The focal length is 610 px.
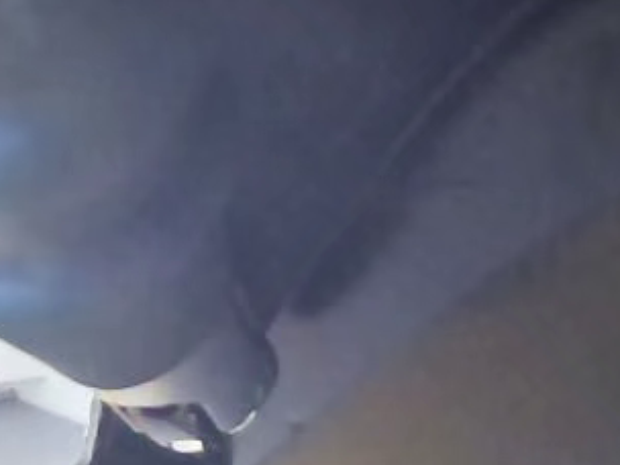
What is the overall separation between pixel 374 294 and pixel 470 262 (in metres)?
0.019

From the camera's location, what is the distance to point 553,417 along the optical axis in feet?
0.287

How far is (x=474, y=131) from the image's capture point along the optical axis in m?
0.092

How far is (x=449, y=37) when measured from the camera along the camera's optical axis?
84 mm

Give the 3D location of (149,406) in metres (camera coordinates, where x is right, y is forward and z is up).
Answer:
(-0.031, 0.114, -0.034)

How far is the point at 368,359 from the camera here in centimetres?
11.4

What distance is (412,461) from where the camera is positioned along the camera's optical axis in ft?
0.353

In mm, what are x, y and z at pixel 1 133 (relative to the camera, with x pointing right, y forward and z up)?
(-38, 72, 12)

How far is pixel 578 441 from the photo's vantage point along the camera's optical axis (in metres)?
0.083

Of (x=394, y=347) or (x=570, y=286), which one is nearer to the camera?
(x=570, y=286)

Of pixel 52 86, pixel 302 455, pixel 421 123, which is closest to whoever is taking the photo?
pixel 52 86

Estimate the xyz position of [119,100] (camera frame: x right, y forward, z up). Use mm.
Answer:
(-24, 76, 16)

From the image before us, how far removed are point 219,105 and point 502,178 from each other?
42mm

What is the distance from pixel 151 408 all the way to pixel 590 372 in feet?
0.265

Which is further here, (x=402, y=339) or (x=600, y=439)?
(x=402, y=339)

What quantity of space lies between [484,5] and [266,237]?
47mm

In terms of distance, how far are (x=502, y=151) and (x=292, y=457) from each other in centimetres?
7.2

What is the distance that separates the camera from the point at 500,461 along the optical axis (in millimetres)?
93

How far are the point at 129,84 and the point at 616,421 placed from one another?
7.4 cm

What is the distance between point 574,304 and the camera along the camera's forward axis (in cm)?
8.6

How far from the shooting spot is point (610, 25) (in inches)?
3.12

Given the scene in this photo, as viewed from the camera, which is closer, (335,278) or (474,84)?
(474,84)

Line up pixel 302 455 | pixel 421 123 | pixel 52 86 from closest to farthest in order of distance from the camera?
pixel 52 86
pixel 421 123
pixel 302 455
